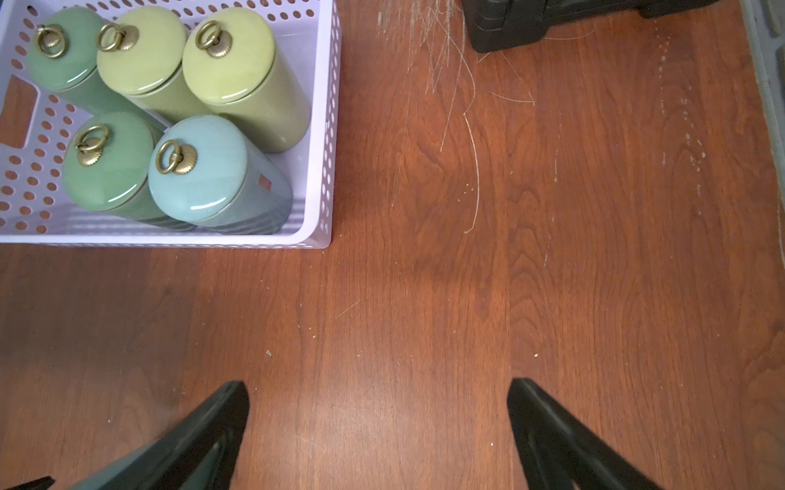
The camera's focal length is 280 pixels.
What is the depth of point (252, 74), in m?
0.21
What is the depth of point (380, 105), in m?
0.28
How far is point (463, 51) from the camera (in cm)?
27.9
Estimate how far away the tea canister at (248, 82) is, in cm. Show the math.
Physical size ≈ 7.1 cm
Opposite edges: (207, 104), (287, 62)
Apparent size = √((287 - 207)² + (104 - 62)²) = 90 px
Distance from the camera = focal length · physical size / apparent size = 280 · 7.1 / 90 = 22.1 cm
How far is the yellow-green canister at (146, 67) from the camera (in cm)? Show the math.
Physical size ≈ 6.5 cm
Opposite edges: (104, 81), (181, 57)
Apparent size = √((181 - 104)² + (81 - 57)²) = 81 px
Distance from the camera = focal length · physical size / apparent size = 280 · 6.5 / 81 = 22.5 cm
